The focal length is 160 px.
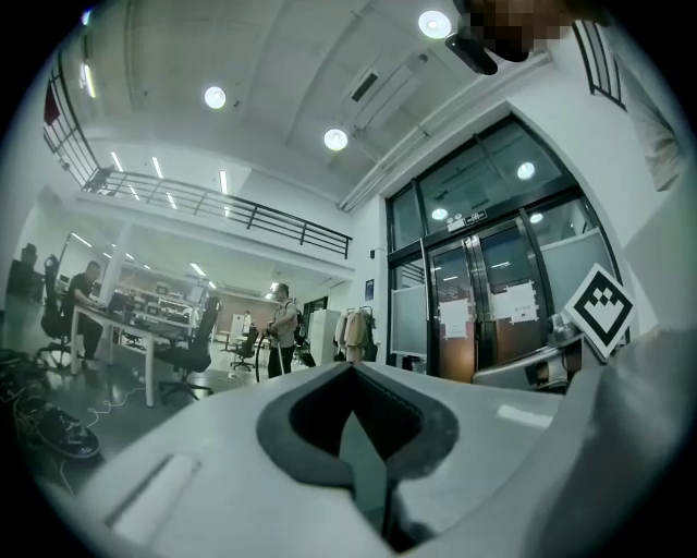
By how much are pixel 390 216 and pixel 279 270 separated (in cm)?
315.1

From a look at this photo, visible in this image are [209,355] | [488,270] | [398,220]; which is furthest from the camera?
[398,220]

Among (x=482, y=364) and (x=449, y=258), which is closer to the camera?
(x=482, y=364)

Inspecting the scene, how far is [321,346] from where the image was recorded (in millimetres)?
3755

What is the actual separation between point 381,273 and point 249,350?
12.229 ft

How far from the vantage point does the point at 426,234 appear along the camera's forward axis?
2.812 metres

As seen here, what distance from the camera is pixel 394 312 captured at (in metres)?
3.086

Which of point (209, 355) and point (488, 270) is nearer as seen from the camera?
point (209, 355)

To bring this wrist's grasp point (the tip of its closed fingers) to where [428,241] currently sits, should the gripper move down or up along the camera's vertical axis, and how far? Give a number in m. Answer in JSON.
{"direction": "up", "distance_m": 0.713}

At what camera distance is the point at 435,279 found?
245.1cm

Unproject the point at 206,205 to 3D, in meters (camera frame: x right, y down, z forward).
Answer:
(-3.047, -1.586, 2.639)

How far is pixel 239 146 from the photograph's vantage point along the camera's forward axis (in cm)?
301.9

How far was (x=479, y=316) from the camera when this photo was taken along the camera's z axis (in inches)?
68.69

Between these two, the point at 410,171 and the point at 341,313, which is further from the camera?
the point at 341,313

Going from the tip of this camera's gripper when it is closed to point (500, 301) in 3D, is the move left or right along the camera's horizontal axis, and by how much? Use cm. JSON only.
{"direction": "right", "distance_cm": 181.7}

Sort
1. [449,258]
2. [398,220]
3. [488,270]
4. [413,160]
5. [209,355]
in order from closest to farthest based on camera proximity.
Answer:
[209,355], [488,270], [449,258], [413,160], [398,220]

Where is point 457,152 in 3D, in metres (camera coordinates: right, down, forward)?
(2.118, -2.520, 2.384)

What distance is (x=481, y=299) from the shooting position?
176.9 cm

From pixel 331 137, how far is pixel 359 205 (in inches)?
76.52

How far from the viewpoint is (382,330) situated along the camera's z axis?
2953 mm

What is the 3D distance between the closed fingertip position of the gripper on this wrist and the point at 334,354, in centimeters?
385.3

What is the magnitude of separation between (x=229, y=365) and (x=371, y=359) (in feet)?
11.252

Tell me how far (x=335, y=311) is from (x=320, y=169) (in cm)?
407.9

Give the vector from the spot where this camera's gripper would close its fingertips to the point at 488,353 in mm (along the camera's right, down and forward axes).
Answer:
(1670, 841, 1431)

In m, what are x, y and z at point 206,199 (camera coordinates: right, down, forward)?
(-3.169, -1.770, 2.714)

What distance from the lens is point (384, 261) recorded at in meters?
3.405

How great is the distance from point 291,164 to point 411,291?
4.417 meters
